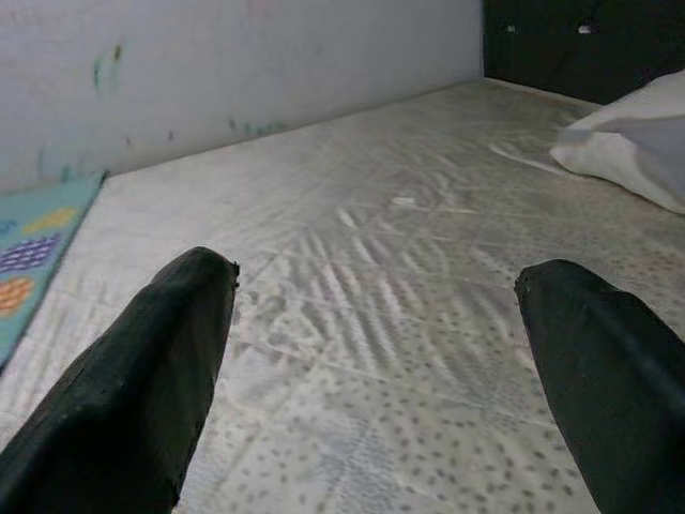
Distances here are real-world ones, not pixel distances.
The distance from the point at [336, 373] to the point at [511, 245] is 33 cm.
Out of the point at [522, 171] and the point at [336, 373], closest to the camera is the point at [336, 373].
For the point at [511, 245] versus the point at [499, 343], the deeper object is the point at [511, 245].
Taking depth into account, the point at [115, 63] and the point at [412, 212] are 96 cm apart.
The point at [495, 403] is at a depth of 43 cm.
The Euclidean distance from the point at [495, 403] to the point at [522, 171] measures 56 cm.
In this photo, of the point at [115, 63] and the point at [412, 212], the more distant one is the point at [115, 63].
